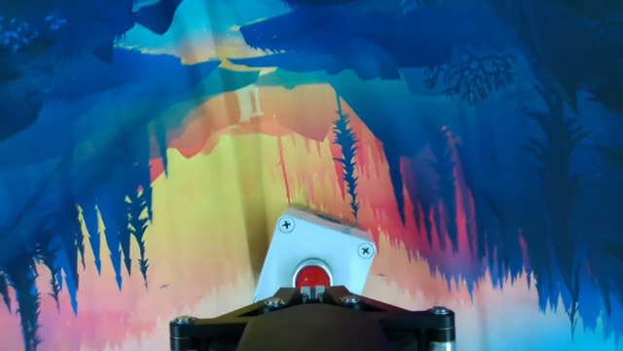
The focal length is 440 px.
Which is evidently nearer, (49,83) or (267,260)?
(267,260)

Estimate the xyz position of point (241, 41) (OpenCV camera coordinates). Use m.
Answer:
(-0.063, -0.121, 0.381)

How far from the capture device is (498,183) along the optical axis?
0.39 metres

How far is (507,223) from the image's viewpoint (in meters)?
0.39

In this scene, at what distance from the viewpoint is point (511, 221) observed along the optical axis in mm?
388

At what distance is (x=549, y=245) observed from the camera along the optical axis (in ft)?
1.28

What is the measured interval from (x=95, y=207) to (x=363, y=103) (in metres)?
0.26

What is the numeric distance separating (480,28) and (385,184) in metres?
0.16

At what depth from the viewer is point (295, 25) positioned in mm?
380

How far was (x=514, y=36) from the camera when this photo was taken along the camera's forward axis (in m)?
0.38

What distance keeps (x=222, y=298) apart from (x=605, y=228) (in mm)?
347

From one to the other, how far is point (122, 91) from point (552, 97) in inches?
14.73

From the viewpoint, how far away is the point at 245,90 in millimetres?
384

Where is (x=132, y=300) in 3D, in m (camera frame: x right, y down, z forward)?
(-0.166, 0.108, 0.402)

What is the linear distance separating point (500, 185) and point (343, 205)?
0.14 metres

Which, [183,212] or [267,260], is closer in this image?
[267,260]

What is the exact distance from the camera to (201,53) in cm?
38.1

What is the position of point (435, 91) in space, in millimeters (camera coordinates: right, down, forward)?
(104, -78, 382)

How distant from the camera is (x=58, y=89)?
0.39 metres

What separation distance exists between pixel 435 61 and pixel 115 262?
335mm

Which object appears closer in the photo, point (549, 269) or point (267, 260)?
point (267, 260)
